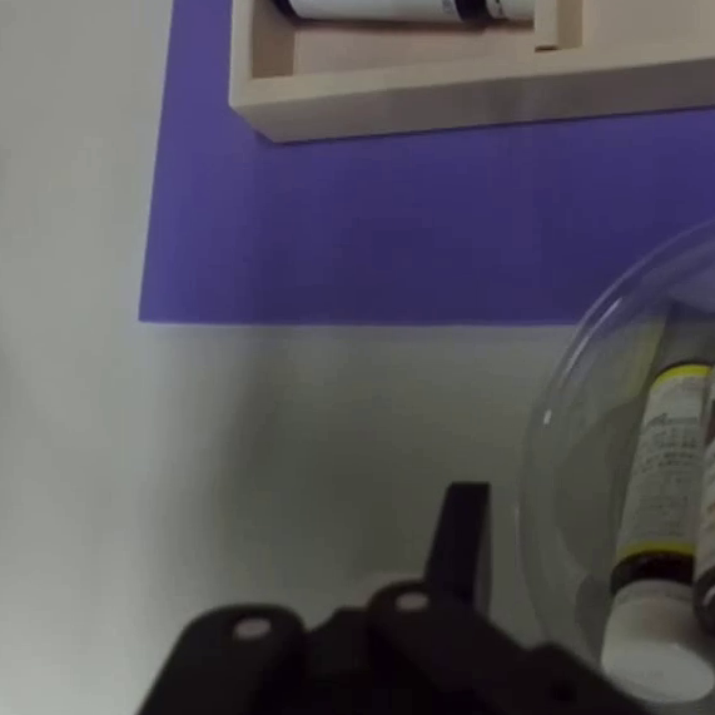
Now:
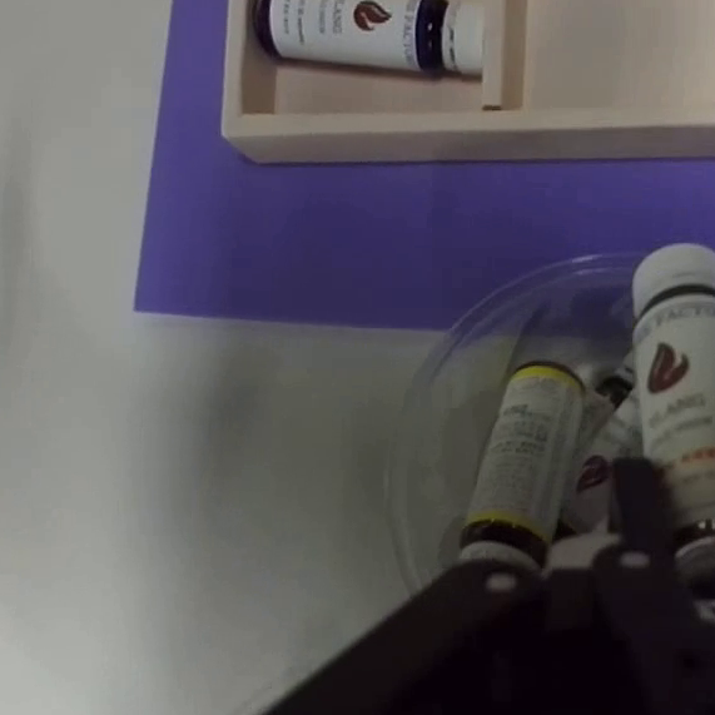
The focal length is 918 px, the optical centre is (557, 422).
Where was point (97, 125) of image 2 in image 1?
[96, 114]
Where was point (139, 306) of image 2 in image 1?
[145, 315]
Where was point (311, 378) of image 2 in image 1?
[344, 389]
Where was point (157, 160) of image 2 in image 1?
[163, 148]
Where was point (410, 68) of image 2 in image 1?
[447, 18]
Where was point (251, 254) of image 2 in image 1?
[271, 248]
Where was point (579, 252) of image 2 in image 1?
[659, 220]
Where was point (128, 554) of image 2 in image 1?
[137, 607]
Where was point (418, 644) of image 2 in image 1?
on the gripper
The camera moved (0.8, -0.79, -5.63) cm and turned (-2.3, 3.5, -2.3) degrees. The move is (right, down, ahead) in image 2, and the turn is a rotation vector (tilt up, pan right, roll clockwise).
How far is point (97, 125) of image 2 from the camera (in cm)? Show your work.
Same point in image 1: (96, 114)
Lens distortion: small
Without the rotation = (96, 114) rotated by (2.3, -3.5, 2.3) degrees = (30, 41)
Shift in y = 41 - 125 = -84 px
Pixels from centre = 41 - 422 = -381 px
Depth = (focal length · move down - pixels from centre · move ahead) / shift = (918 · (-0.79) - (-381) · (-5.63)) / (-84) = (-725.22 - 2145.03) / (-84) = -2870.25 / (-84) = 34.2 cm
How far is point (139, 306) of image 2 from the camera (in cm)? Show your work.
Same point in image 1: (145, 315)
Lens distortion: small
Without the rotation = (145, 315) rotated by (2.3, -3.5, 2.3) degrees = (79, 255)
Shift in x = 79 - 139 = -60 px
Pixels from centre = 79 - 557 = -478 px
Depth = (focal length · move right - pixels from centre · move ahead) / shift = (918 · 0.8 - (-478) · (-5.63)) / (-60) = (734.4 - 2691.14) / (-60) = -1956.74 / (-60) = 32.6 cm
